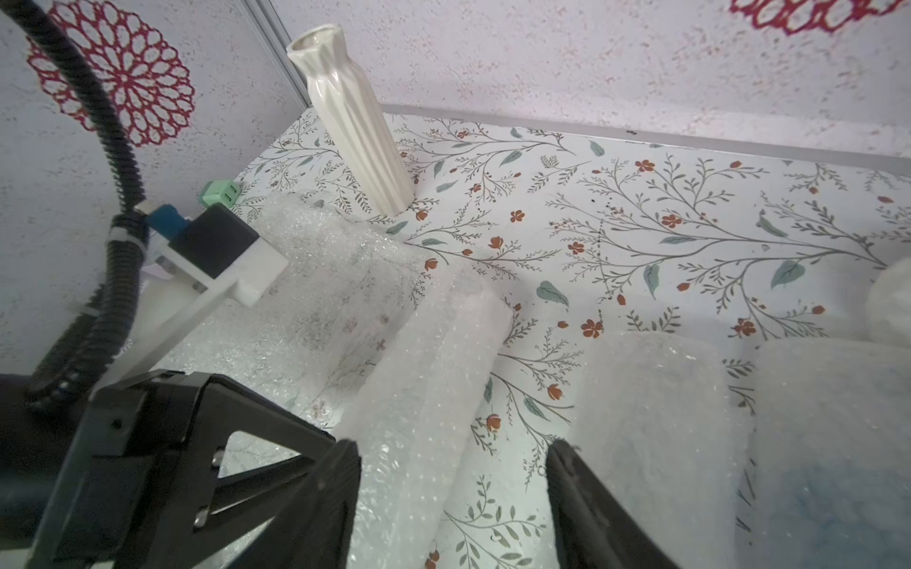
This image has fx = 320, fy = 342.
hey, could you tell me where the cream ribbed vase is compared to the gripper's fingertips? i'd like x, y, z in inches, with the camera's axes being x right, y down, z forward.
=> (-4.0, -8.1, 7.8)
